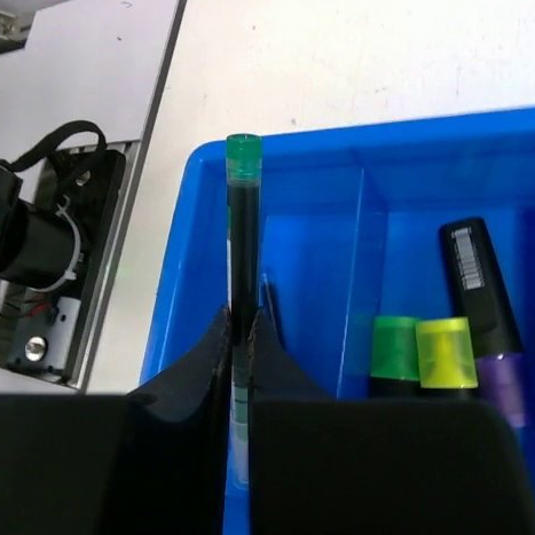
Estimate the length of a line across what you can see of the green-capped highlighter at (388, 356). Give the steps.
Real size: about 2.2 cm
Edge pixels: (371, 356), (416, 356)
Apparent size = 416 - 371 = 45 px
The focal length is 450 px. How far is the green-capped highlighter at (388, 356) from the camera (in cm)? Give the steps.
Depth = focal length * real size / apparent size = 450 * 2.2 / 45 = 22.0 cm
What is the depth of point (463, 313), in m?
0.224
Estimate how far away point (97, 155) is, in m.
0.386
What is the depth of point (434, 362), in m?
0.216
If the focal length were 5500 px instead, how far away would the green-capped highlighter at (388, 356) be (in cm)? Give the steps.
Depth = focal length * real size / apparent size = 5500 * 2.2 / 45 = 268.9 cm
